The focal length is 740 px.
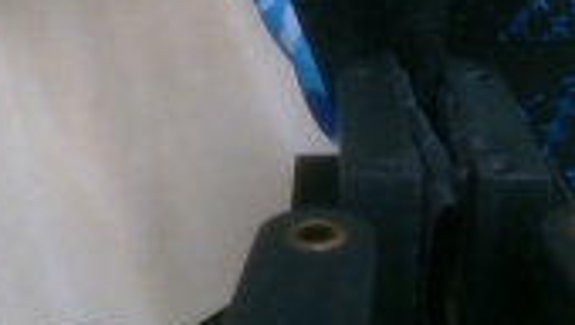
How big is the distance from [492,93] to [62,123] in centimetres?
16.2

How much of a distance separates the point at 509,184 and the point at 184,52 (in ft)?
0.558

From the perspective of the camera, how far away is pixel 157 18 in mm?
235

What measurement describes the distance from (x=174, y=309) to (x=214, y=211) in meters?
0.028

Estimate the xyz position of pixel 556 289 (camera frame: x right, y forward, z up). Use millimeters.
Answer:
(24, 66, -11)

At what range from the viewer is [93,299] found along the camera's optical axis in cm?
20.4

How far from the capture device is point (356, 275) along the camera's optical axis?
64mm

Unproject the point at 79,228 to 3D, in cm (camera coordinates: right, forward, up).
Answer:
(-5.7, 21.1, -1.7)

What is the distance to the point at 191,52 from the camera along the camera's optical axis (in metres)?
0.230

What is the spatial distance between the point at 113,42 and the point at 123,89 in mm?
17

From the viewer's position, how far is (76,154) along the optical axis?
21.9cm

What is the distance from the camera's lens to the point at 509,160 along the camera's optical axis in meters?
0.076

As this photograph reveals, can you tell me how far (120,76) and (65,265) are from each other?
0.190 ft

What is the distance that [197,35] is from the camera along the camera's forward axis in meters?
0.232

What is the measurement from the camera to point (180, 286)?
0.205 meters

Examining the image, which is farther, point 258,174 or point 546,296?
point 258,174

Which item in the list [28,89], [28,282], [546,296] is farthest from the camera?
[28,89]

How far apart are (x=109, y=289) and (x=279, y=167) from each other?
56 millimetres

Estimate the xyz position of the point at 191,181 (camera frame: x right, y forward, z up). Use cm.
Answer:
(-2.7, 21.5, -0.5)

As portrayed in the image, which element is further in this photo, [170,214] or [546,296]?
[170,214]

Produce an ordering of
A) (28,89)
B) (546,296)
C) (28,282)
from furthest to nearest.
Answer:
(28,89) → (28,282) → (546,296)

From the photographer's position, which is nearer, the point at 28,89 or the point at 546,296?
the point at 546,296

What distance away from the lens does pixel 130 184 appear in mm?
215
